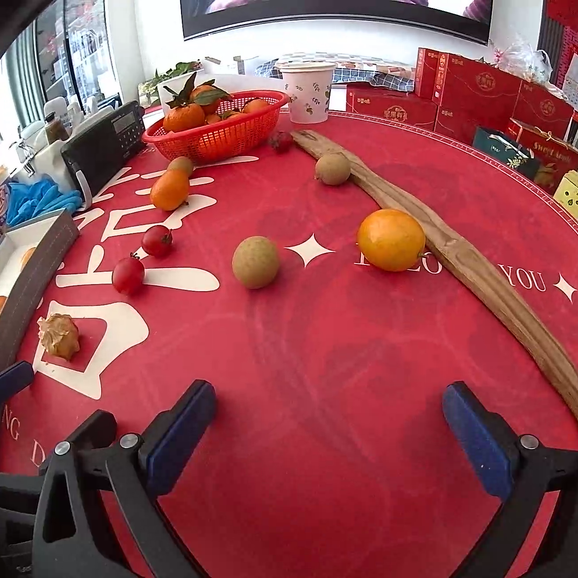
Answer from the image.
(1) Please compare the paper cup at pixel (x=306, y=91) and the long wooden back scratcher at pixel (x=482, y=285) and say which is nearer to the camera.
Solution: long wooden back scratcher
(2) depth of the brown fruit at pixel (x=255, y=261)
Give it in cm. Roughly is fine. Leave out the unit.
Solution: 13
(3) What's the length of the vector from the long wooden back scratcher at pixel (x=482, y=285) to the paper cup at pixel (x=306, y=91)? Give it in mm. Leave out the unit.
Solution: 303
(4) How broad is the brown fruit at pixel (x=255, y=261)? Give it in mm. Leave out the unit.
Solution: 26
